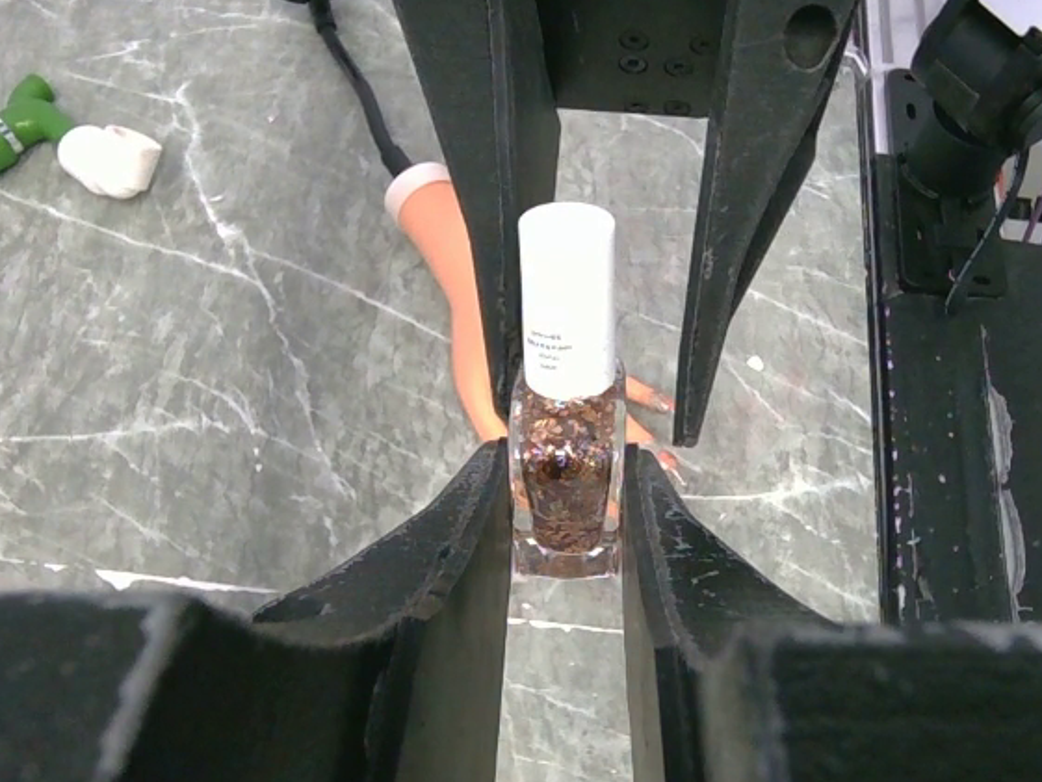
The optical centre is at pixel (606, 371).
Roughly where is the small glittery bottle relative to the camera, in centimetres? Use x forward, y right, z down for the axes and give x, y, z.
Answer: [14.1, -0.7, 0.5]
